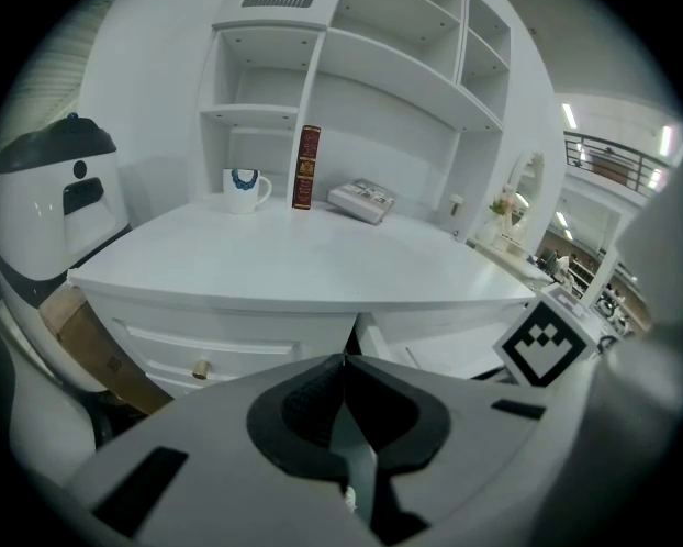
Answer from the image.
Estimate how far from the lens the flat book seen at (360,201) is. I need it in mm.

461 mm

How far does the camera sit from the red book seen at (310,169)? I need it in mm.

399 mm

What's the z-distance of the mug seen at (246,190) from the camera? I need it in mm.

294 mm

